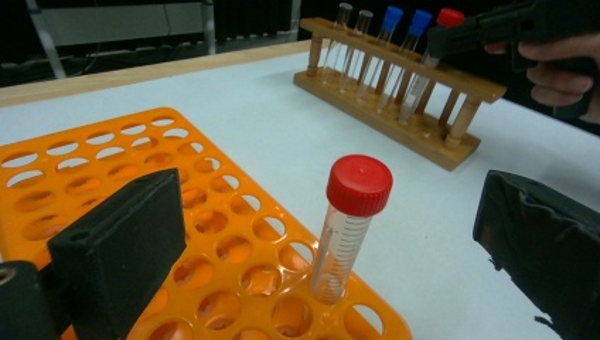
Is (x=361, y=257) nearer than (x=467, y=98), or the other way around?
(x=361, y=257)

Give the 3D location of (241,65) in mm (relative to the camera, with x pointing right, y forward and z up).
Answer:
(-89, 463, 158)

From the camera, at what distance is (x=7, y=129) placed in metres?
0.284

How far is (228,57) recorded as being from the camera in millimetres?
536

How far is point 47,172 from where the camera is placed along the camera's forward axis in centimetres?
18.3

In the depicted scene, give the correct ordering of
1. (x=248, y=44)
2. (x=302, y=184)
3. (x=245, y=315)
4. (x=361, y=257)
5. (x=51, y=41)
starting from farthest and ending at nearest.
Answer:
1. (x=248, y=44)
2. (x=51, y=41)
3. (x=302, y=184)
4. (x=361, y=257)
5. (x=245, y=315)

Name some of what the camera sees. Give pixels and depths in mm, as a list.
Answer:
- red-capped tube (357, 186): 96 mm

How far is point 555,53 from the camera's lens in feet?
0.783

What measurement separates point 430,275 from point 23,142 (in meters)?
0.288

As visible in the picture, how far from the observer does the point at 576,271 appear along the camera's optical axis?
0.192ft

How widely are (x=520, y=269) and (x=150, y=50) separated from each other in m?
2.366

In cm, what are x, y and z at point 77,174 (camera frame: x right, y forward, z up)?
(-13.4, 18.4, -0.3)

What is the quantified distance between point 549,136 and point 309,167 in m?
0.338

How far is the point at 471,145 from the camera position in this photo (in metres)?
0.332

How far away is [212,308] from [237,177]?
0.277 ft

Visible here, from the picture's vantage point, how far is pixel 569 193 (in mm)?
308

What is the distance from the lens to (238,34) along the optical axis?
236.4 centimetres

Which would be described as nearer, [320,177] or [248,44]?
[320,177]
